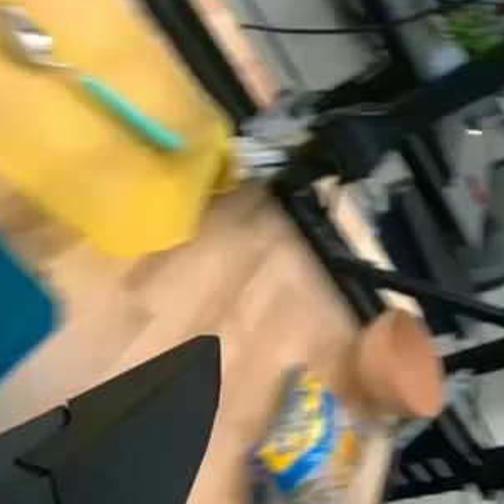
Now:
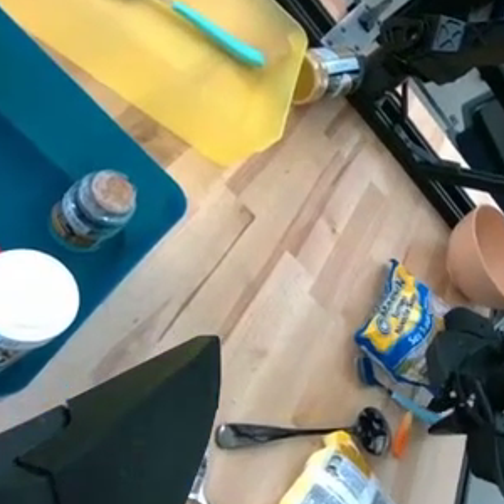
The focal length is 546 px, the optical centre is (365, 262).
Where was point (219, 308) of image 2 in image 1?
hidden
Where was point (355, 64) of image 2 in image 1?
[280, 157]
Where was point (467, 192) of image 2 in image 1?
[383, 292]
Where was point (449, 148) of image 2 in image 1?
[366, 242]
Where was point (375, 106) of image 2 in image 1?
[296, 198]
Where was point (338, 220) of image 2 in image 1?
[246, 321]
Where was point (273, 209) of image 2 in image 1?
[175, 308]
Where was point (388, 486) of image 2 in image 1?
out of view
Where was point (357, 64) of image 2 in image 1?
[282, 157]
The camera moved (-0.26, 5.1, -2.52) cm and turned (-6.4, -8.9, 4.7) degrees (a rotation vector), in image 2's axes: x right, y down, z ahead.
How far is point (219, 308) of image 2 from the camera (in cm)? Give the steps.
Same point in image 1: hidden, so can't triangulate
Depth ≈ 45.6 cm
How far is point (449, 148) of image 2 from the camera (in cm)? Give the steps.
Same point in image 1: (366, 242)
Lens distortion: small
Corrected for the turn = (366, 242) rotated by (6.4, 8.9, -4.7) degrees = (448, 176)
Shift in y = 176 - 148 = 28 px
Pixels from centre = 176 - 262 = -86 px
Depth = (focal length * move down - pixels from centre * move ahead) / shift = (546 * 5.1 - (-86) * (-2.52)) / 28 = (2784.6 - 216.72) / 28 = 2567.88 / 28 = 91.7 cm
